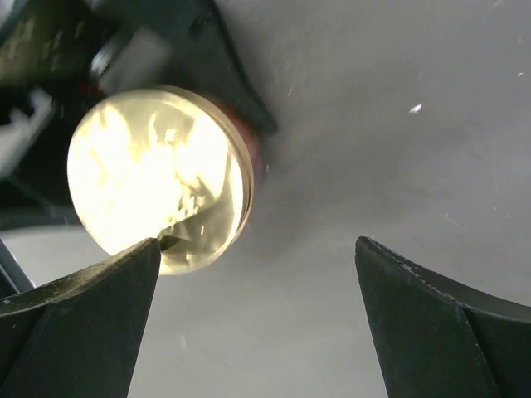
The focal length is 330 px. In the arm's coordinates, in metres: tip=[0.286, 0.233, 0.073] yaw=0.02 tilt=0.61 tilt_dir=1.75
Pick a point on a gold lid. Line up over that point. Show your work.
Gold lid: at (161, 167)
Where the gripper would land: (268, 208)
Gap right in the image ≈ -0.039 m
Gap up in the image ≈ 0.036 m
Image right, in the arm's axes = (cos(yaw), sin(yaw)) = (cos(0.02), sin(0.02)) = (1.000, 0.020)
Image up, in the arm's axes = (-sin(yaw), cos(yaw)) = (-0.020, 1.000)
Move = gap right × image right + gap up × image up = -0.039 × (1.000, 0.020) + 0.036 × (-0.020, 1.000) = (-0.040, 0.035) m
New position = tip + move = (0.286, 0.233) + (-0.040, 0.035) = (0.246, 0.268) m
Distance to move = √((-0.040)² + 0.035²) = 0.053 m
Lined up already (within 0.02 m)? 0.053 ≥ 0.02, so no
